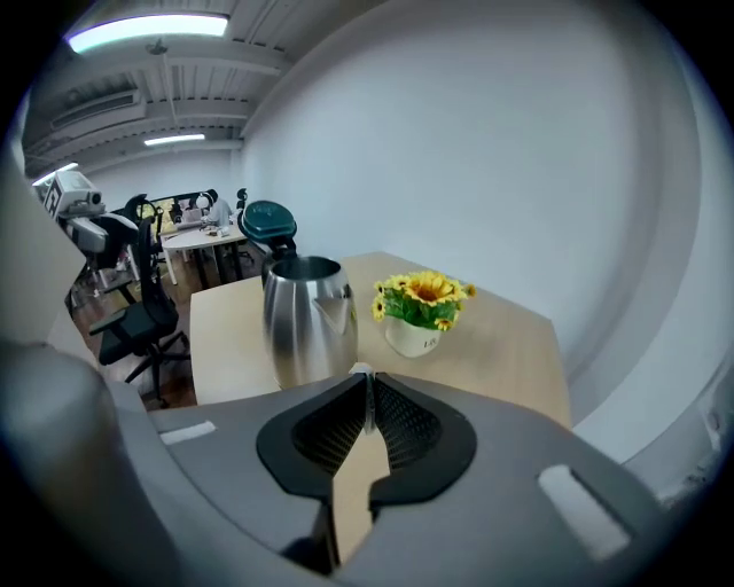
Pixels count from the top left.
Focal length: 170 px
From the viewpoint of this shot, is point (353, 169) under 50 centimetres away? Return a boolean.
False
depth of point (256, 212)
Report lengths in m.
0.223 metres.
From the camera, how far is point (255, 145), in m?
2.371 metres.
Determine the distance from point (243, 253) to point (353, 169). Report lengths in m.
3.079 metres.
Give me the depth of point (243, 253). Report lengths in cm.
301.7 centimetres.
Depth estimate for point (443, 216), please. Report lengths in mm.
795 millimetres.
